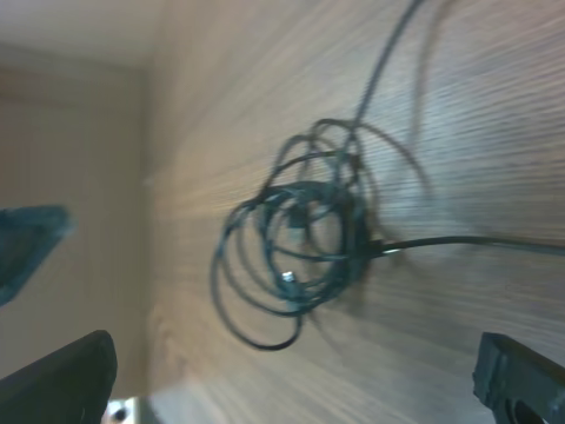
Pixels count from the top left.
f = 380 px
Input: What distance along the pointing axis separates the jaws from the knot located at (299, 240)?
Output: around 204 millimeters
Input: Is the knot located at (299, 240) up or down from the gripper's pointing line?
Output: down
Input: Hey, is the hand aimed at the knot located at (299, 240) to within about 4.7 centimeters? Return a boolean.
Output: false
